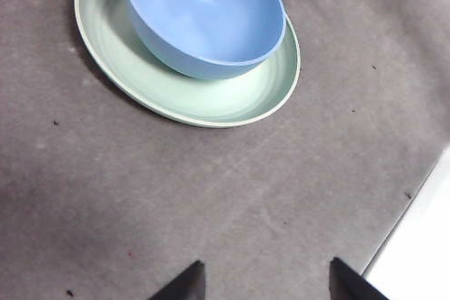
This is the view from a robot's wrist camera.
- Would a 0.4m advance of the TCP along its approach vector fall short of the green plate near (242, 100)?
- no
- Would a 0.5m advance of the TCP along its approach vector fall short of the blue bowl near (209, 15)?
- no
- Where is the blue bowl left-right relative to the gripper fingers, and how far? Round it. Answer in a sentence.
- It comes to 0.06m left.
